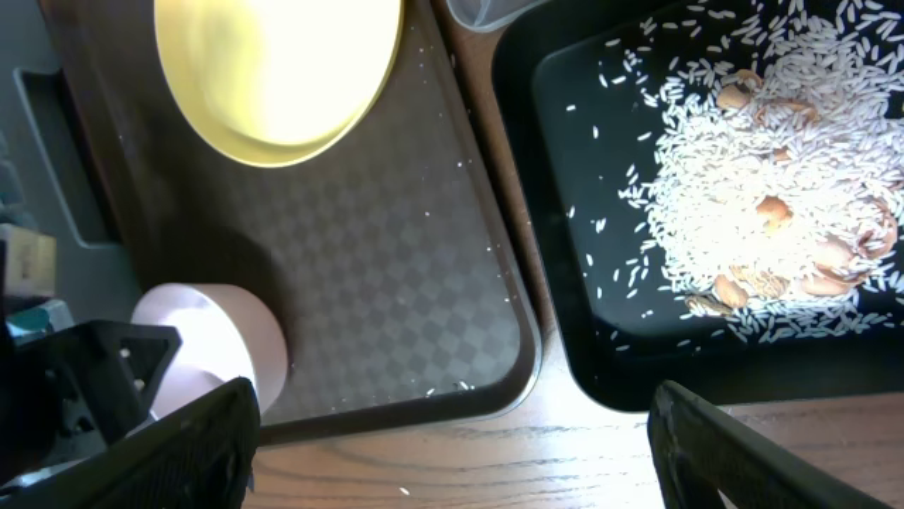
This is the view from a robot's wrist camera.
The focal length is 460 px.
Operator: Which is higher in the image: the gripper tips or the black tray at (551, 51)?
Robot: The black tray at (551, 51) is higher in the image.
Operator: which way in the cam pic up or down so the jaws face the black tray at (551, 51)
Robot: Nudge it up.
